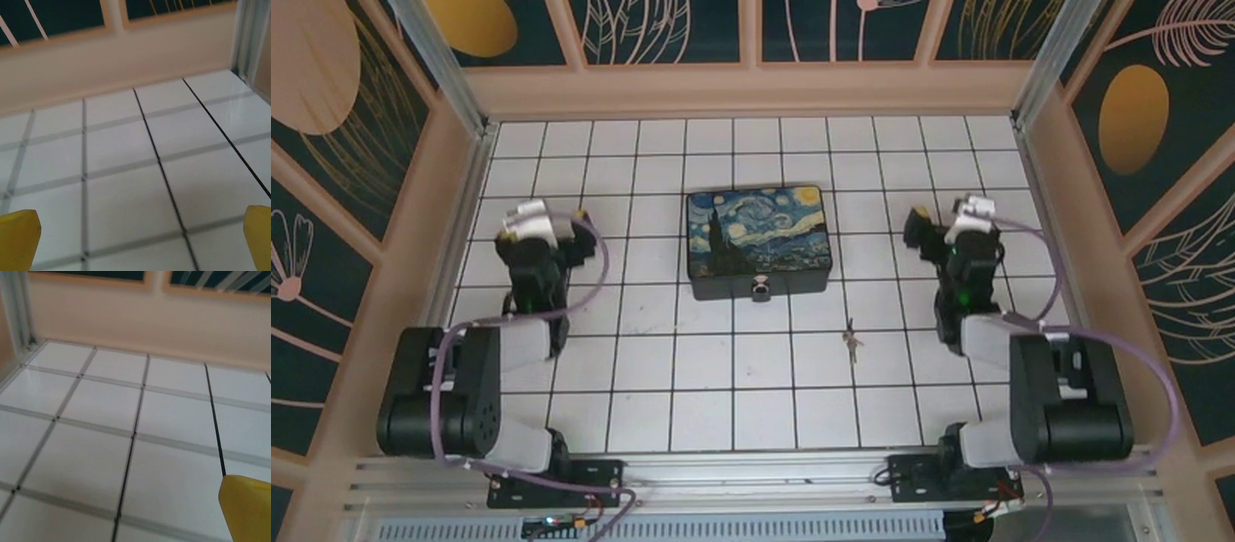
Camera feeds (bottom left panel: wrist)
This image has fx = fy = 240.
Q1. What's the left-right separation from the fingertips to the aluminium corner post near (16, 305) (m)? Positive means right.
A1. -0.164

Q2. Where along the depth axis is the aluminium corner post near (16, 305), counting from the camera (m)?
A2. 0.440

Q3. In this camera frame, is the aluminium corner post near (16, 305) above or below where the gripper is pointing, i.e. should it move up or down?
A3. up

